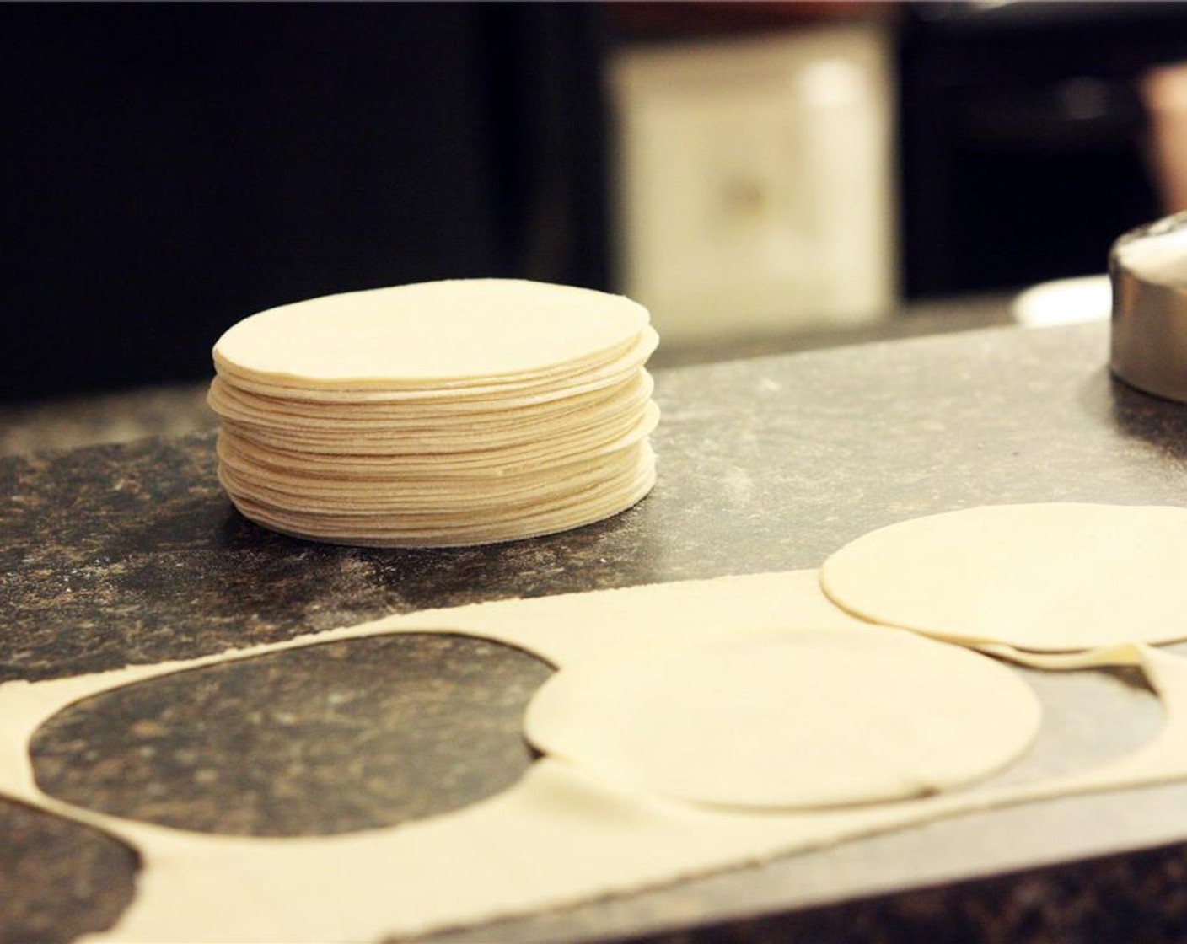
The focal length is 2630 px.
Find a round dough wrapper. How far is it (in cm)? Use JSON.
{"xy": [788, 717], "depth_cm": 47.2}
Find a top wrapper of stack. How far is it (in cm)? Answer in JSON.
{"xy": [435, 340], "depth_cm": 58.7}
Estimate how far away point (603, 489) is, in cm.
57.9
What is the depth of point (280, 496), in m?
0.578
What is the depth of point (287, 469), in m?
0.577
